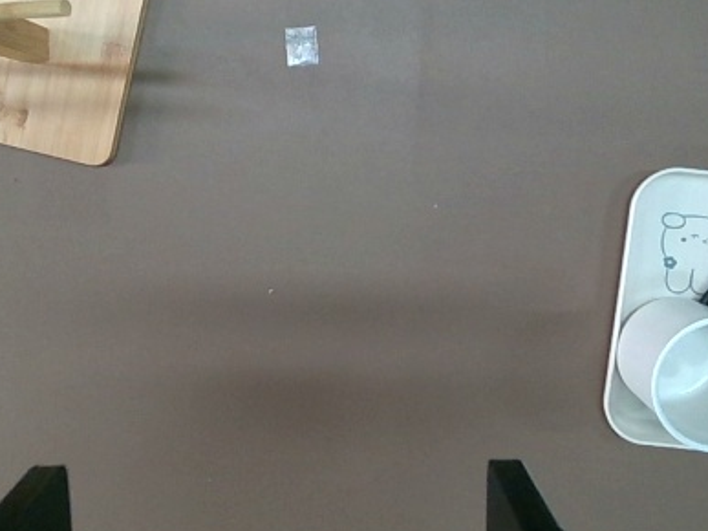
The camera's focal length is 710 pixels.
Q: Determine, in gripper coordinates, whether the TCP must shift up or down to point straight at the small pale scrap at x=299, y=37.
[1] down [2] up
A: [2] up
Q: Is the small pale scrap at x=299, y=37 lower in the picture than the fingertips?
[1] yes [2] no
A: [2] no
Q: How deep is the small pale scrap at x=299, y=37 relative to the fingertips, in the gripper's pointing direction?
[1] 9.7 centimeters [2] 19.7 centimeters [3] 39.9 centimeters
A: [3] 39.9 centimeters
